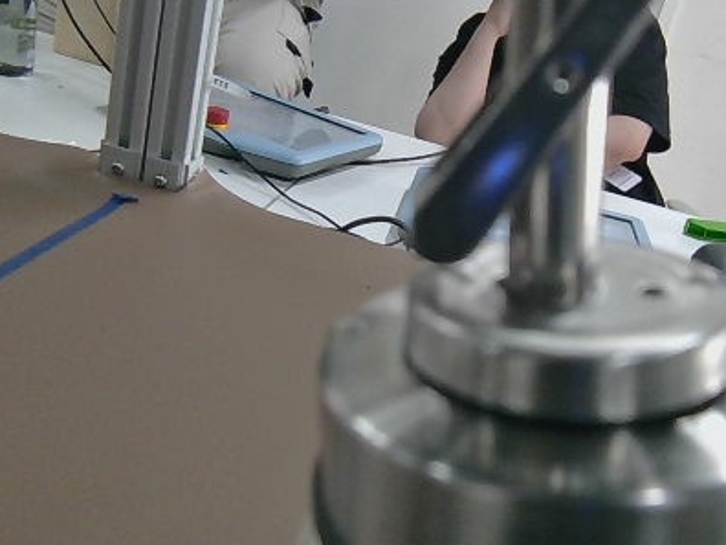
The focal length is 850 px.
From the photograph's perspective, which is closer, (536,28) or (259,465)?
(536,28)

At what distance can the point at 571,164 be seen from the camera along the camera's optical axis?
0.523ft

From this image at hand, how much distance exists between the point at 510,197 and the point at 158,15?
1.600 feet

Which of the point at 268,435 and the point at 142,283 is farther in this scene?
the point at 142,283

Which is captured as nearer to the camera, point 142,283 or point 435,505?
point 435,505

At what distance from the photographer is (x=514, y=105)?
0.148 meters

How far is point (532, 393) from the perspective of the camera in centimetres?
15.1

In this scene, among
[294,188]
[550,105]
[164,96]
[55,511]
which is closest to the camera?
[550,105]

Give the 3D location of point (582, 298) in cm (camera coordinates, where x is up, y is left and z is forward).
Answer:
(-0.5, -4.4, 16.7)

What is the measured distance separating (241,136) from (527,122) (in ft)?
2.985

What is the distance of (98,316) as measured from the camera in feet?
1.540

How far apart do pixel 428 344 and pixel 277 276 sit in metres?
0.395

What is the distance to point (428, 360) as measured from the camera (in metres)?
0.164

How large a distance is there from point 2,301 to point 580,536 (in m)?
0.393

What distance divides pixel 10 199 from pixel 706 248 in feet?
2.637

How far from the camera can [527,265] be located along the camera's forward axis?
0.547ft

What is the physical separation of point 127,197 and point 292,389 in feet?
0.781

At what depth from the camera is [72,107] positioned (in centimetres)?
109.4

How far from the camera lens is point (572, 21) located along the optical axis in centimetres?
14.5

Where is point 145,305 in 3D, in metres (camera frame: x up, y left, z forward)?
(-0.018, 0.120, 0.489)

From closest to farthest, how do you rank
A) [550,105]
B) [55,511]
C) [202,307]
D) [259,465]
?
[550,105] → [55,511] → [259,465] → [202,307]

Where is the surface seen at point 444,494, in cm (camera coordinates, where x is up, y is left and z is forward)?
(-3.9, -1.4, 15.0)

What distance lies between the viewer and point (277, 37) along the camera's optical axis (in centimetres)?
145.3
